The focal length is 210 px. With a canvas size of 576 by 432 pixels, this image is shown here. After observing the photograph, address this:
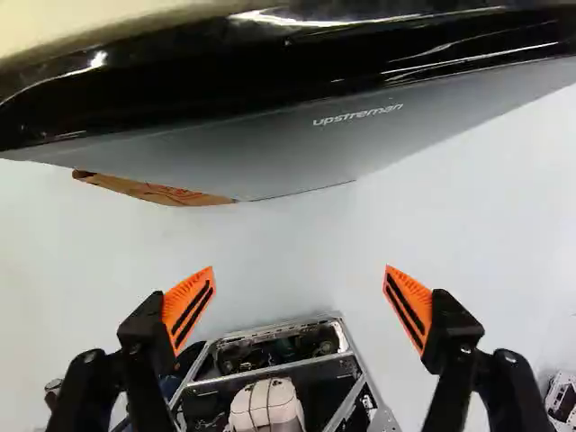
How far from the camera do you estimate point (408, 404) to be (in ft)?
3.145

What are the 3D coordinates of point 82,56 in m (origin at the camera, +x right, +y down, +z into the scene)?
(-0.120, -0.095, 0.114)

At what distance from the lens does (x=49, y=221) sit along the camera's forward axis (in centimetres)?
87.2

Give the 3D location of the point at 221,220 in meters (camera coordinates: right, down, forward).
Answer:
(-0.309, -0.021, 0.890)

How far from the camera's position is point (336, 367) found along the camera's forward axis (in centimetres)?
61.5

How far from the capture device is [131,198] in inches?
34.43

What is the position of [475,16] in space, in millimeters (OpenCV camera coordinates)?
(107, -125, 122)

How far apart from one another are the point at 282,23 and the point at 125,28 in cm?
8.4

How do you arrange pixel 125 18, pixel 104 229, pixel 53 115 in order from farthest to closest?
pixel 104 229, pixel 53 115, pixel 125 18

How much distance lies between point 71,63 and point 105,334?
118.7 centimetres

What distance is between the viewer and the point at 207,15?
114mm

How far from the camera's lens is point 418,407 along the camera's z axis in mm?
961

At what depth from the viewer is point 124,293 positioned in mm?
896

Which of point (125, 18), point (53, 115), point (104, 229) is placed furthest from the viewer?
point (104, 229)

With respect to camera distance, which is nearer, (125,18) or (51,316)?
(125,18)

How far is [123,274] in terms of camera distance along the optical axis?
35.11 inches

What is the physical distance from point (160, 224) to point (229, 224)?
0.935ft

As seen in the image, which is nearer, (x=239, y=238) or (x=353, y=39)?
(x=353, y=39)

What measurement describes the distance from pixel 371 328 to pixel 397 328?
115mm

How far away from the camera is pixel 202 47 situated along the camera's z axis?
0.384 feet

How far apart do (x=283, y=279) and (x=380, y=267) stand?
416mm

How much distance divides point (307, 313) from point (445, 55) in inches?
36.56

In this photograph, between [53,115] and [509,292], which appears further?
[509,292]
